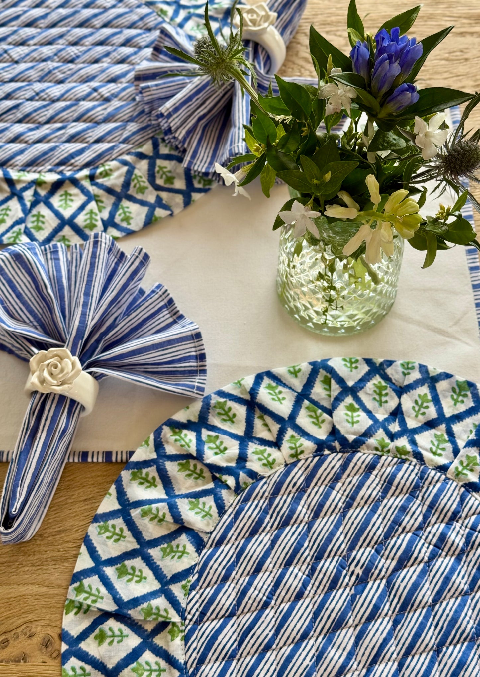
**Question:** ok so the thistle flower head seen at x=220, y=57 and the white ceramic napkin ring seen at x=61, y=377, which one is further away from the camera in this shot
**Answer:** I think the white ceramic napkin ring.

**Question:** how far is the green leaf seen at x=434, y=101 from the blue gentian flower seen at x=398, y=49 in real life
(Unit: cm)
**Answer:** About 4.2 cm.

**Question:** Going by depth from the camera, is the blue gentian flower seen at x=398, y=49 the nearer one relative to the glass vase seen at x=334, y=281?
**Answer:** yes

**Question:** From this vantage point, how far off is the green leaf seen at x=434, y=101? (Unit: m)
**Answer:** Somewhere near 0.520 m.

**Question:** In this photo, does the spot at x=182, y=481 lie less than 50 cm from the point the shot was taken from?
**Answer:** no

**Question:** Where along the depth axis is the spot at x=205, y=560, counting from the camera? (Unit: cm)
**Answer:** Looks like 66.9 cm.

